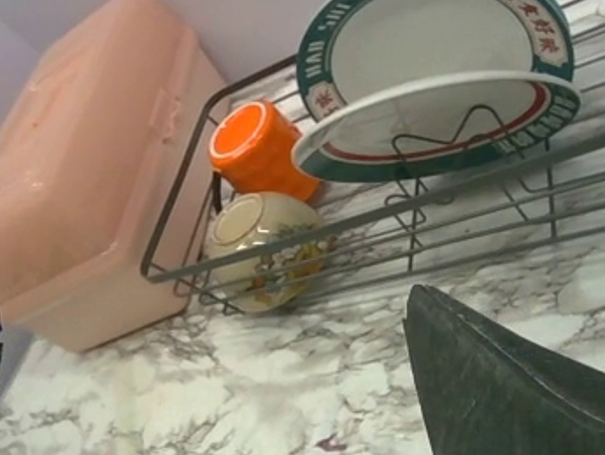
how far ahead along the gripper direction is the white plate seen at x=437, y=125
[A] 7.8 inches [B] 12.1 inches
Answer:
B
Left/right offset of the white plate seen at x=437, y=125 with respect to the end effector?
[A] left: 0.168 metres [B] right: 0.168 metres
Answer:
B
